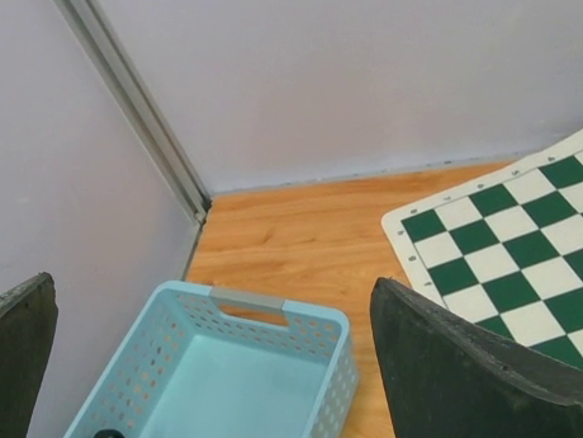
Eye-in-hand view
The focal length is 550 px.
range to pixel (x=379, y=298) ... 146 mm
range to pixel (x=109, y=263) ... 601 mm
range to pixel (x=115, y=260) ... 611 mm
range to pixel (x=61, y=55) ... 562 mm
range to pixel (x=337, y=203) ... 671 mm
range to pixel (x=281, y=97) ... 645 mm
